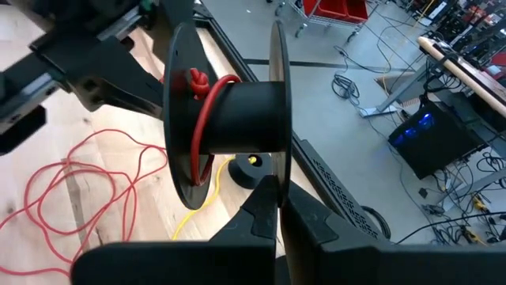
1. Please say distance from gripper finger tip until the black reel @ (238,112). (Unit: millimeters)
That's about 36 millimeters.
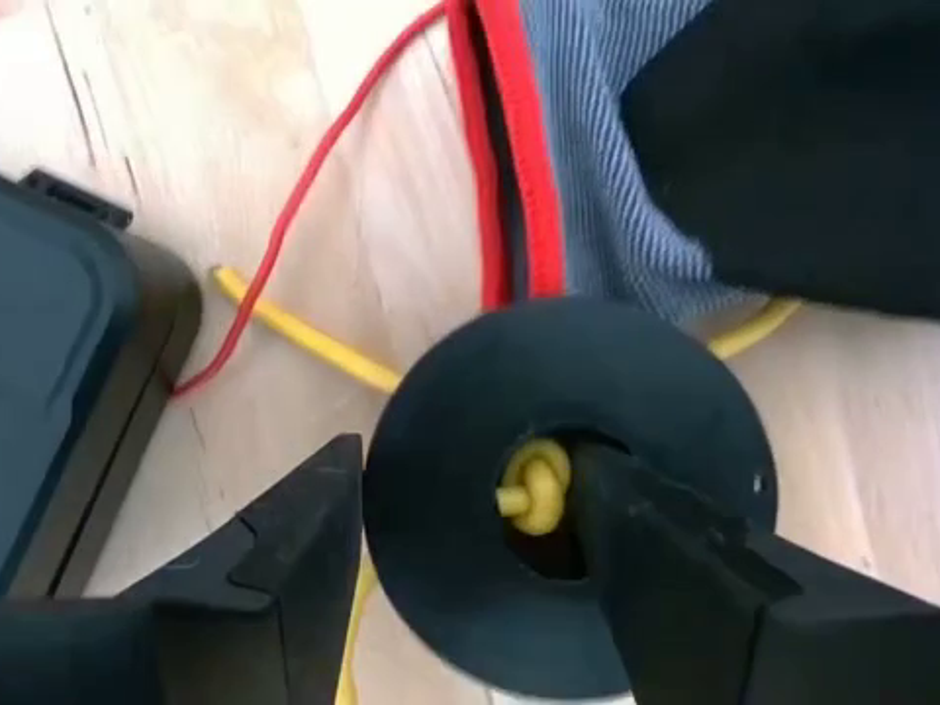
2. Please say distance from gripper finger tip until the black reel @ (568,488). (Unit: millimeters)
That's about 16 millimeters.
